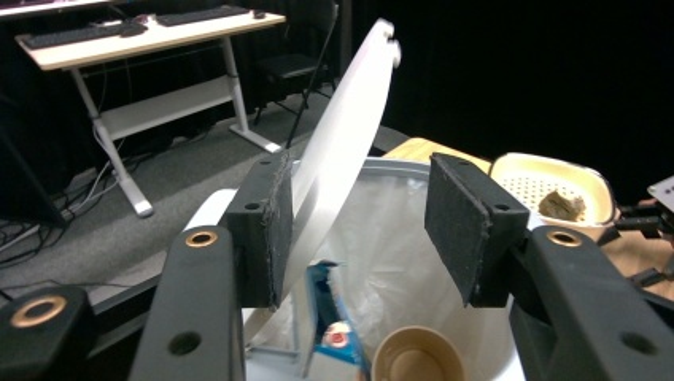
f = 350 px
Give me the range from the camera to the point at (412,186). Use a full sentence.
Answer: Relative to the camera, the point at (412,186) sits at a depth of 0.27 meters.
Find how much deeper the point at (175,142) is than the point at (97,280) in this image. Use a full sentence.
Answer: Relative to the camera, the point at (175,142) is deeper than the point at (97,280) by 0.85 meters.
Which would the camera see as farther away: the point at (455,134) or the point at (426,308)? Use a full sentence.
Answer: Between the point at (455,134) and the point at (426,308), the more distant from the lens is the point at (455,134).
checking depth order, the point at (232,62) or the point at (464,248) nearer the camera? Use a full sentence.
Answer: Depth-wise, of the point at (232,62) and the point at (464,248), the nearer is the point at (464,248).
